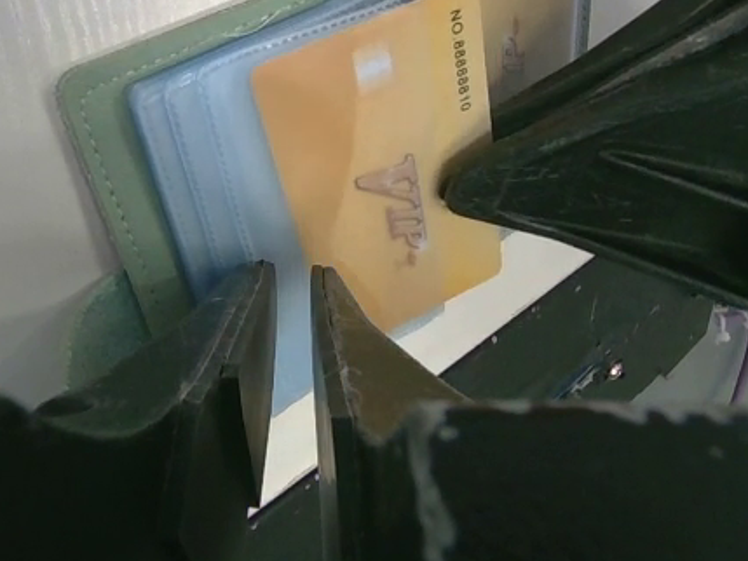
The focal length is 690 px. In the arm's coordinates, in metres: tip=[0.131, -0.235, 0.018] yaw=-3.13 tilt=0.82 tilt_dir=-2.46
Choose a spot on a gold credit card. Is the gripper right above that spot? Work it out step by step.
Gold credit card: pixel (365, 108)
Going straight down, the gripper lands at: (274, 263)
Error right in the image ~ 0.021 m
Error up in the image ~ 0.033 m
Image right, in the arm's axes = (cos(yaw), sin(yaw)) = (cos(-3.13), sin(-3.13)) = (-1.000, -0.012)
Image up, in the arm's axes = (-sin(yaw), cos(yaw)) = (0.012, -1.000)
Move = error right * image right + error up * image up = 0.021 * (-1.000, -0.012) + 0.033 * (0.012, -1.000) = (-0.021, -0.033) m
Goal = tip + move = (0.131, -0.235) + (-0.021, -0.033) = (0.110, -0.268) m
Distance to move = sqrt((-0.021)**2 + (-0.033)**2) = 0.039 m
Lined up (within 0.02 m)? 0.039 >= 0.02, so no
